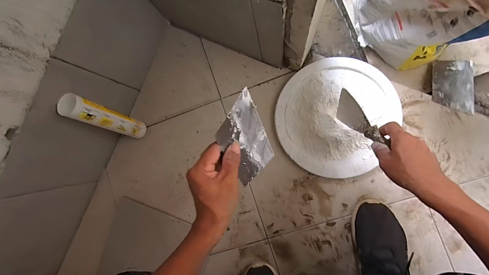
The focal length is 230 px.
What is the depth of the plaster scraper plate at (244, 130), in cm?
37.8
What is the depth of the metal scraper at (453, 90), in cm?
56.5
